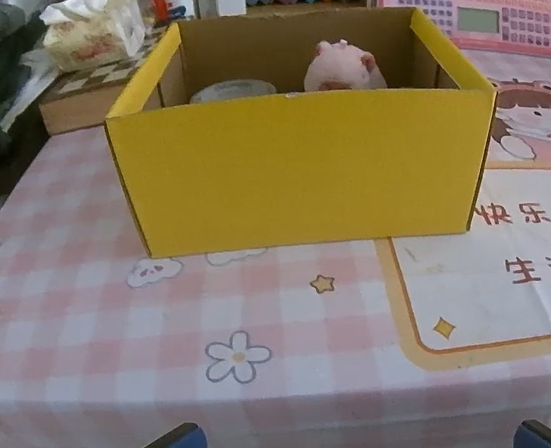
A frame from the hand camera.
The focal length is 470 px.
pixel 400,375 vs pixel 145,202 nearer: pixel 400,375
camera range to the pink plush pig (cm): 37.6
yellow cardboard box visible: Yep.
sensor-to-pixel 459,27 distance (cm): 65.0
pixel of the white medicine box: Can't see any white medicine box.
